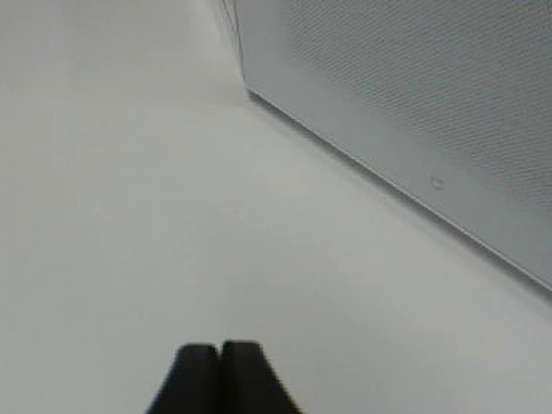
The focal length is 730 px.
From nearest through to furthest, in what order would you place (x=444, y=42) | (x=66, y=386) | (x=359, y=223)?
(x=444, y=42) → (x=66, y=386) → (x=359, y=223)

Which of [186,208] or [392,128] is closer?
[392,128]

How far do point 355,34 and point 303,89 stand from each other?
8.0 cm

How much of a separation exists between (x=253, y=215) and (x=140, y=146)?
11.1 centimetres

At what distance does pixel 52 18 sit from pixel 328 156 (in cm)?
30.6

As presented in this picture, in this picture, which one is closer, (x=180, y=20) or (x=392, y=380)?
(x=392, y=380)

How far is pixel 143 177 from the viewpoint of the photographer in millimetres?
506

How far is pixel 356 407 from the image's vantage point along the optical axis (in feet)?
1.262

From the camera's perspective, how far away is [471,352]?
1.314 feet

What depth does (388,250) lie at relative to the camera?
0.448 m

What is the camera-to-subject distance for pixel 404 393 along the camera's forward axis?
1.272 ft

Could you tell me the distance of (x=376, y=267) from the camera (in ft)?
1.443

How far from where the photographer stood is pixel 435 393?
1.267 ft

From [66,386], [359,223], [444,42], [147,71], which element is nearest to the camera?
[444,42]

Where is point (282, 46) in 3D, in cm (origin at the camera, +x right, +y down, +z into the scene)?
(0.4, -10.4, 47.7)

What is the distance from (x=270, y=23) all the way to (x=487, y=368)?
0.246 m

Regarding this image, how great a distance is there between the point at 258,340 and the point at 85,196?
0.561ft

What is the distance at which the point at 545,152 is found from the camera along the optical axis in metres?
0.345

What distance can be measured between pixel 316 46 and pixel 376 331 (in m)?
0.171

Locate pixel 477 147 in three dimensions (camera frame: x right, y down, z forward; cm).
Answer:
(10.1, -3.0, 38.0)

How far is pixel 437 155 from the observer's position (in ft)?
1.339

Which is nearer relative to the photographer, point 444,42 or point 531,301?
point 444,42

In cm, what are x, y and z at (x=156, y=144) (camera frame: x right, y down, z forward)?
(-8.7, -4.5, 52.6)
